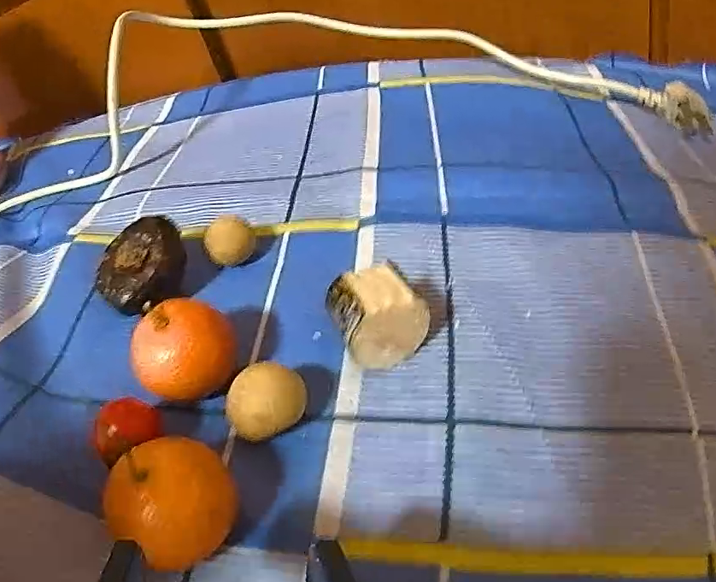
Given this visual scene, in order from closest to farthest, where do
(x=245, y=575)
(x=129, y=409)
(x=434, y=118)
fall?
(x=245, y=575), (x=129, y=409), (x=434, y=118)

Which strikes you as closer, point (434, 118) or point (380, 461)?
point (380, 461)

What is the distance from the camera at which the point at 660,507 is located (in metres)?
0.139

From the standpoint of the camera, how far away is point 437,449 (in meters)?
0.164

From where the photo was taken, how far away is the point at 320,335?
0.205m

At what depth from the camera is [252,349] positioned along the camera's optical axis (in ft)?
0.670

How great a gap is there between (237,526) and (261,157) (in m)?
0.226

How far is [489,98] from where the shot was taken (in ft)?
1.073

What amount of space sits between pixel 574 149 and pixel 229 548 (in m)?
0.273

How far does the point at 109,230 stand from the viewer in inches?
10.93

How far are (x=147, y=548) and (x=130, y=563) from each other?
0.051m

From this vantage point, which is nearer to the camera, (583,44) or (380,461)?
(380,461)

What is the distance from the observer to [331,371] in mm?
192

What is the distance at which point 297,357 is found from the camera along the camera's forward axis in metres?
0.199

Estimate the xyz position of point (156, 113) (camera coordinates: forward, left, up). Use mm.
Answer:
(399, 155, 155)

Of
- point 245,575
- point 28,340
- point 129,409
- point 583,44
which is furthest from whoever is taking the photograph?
point 583,44

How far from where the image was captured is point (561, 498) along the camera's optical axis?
5.77 inches

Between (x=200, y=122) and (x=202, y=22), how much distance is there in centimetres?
7.8

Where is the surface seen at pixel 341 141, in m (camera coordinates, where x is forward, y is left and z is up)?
(0.310, 0.006, 0.091)

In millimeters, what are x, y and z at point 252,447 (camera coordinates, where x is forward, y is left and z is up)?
(171, 36, -53)

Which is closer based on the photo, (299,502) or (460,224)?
(299,502)

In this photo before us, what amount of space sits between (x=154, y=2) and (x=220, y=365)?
0.366 m

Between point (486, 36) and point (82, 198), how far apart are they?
335 mm
